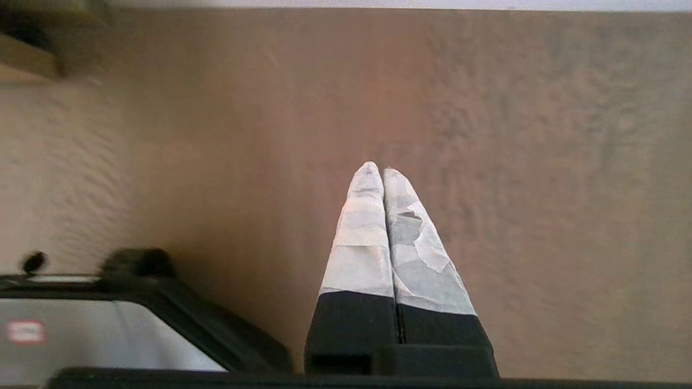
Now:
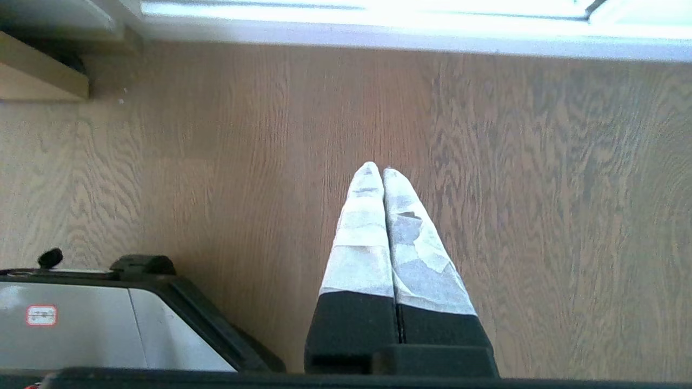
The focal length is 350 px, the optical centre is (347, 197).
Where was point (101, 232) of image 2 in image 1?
[90, 223]
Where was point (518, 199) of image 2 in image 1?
[530, 174]
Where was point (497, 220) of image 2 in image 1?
[506, 197]
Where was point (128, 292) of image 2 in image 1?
[115, 305]
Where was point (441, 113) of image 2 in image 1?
[447, 82]
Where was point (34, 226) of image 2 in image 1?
[20, 219]
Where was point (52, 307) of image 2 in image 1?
[37, 322]
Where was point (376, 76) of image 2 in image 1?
[374, 42]
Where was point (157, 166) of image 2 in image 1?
[142, 152]
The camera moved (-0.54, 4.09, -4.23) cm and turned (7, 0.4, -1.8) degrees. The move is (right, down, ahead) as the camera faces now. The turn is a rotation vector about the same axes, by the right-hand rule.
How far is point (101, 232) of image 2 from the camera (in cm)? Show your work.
Same point in image 1: (90, 223)
Lens distortion: small
With the camera's turn undone = (90, 223) rotated by (-7, -0.4, 1.8) degrees = (81, 258)
Shift in y = 258 − 232 = 26 px
Pixels from centre = 258 − 197 = 61 px
Depth = (focal length × move down − pixels from centre × move ahead) / shift = (350 × 4.09 − 61 × (-4.23)) / 26 = (1431.5 − (-258.03)) / 26 = 1689.53 / 26 = 65.0 cm
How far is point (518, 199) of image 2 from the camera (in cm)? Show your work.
Same point in image 1: (530, 174)
Lens distortion: small
With the camera's turn undone = (530, 174) rotated by (-7, -0.4, 1.8) degrees = (527, 223)
Shift in y = 223 − 199 = 24 px
Pixels from centre = 223 − 197 = 26 px
Depth = (focal length × move down − pixels from centre × move ahead) / shift = (350 × 4.09 − 26 × (-4.23)) / 24 = (1431.5 − (-109.98)) / 24 = 1541.48 / 24 = 64.2 cm
